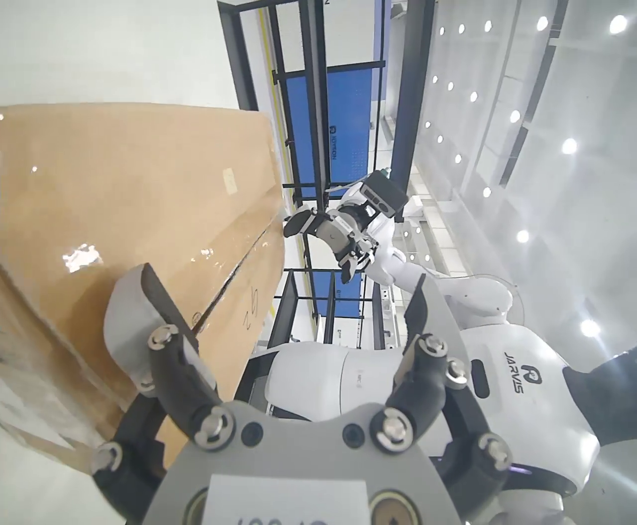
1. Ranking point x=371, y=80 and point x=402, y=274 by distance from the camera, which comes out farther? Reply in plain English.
I'd go with point x=371, y=80.
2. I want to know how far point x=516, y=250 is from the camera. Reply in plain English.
The camera is 14.9 ft from point x=516, y=250.
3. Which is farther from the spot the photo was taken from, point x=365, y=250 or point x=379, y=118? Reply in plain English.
Farther: point x=379, y=118
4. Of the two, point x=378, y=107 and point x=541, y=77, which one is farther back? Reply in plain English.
Point x=541, y=77, by depth.
